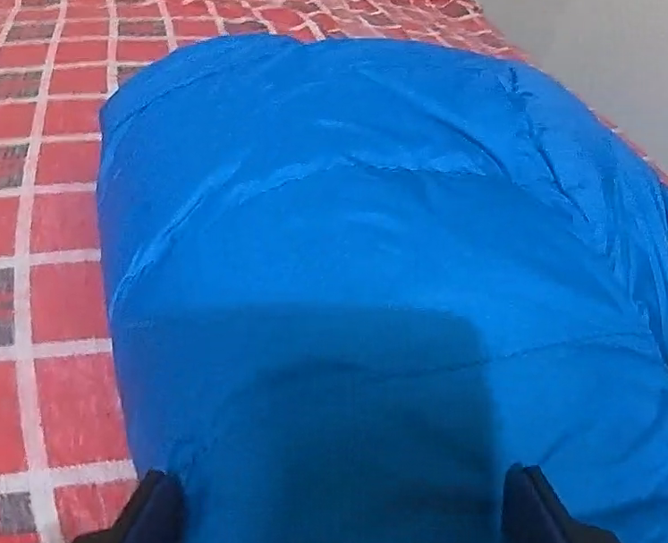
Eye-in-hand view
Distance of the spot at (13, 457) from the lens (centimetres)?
15.0 cm
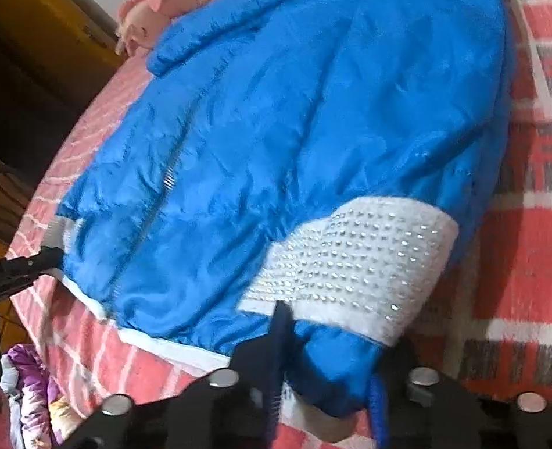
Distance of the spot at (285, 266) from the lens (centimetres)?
15.1 cm
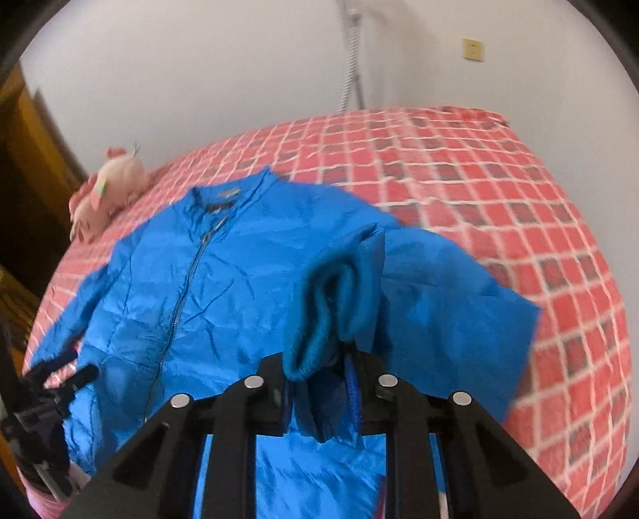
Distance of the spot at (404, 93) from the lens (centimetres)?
71.5 cm
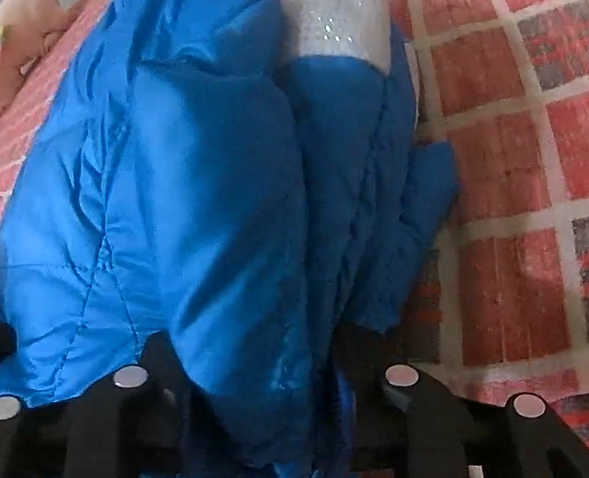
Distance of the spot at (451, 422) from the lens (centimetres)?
6.9 cm
